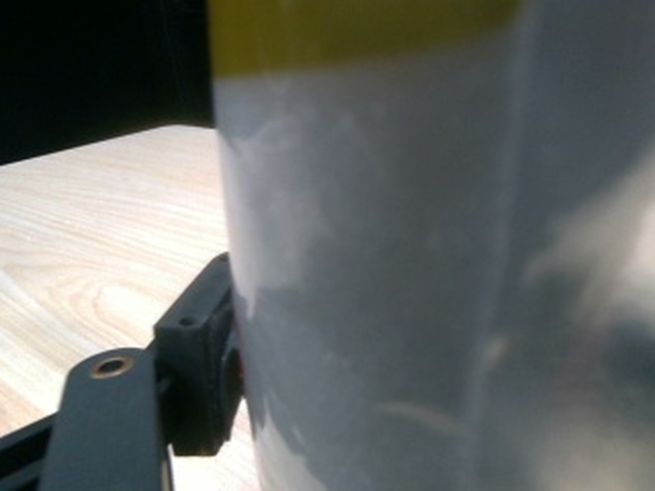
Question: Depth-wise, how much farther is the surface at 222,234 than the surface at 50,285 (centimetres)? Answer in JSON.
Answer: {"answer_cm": 5.1}

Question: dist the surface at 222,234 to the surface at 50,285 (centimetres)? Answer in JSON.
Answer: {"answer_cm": 11.0}

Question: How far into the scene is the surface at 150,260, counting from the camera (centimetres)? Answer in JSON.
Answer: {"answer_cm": 30.1}

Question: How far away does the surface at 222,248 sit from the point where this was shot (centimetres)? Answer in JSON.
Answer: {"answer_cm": 31.1}

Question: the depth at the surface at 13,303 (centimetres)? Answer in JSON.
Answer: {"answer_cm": 26.4}

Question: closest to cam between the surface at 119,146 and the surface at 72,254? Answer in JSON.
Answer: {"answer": "surface at 72,254"}

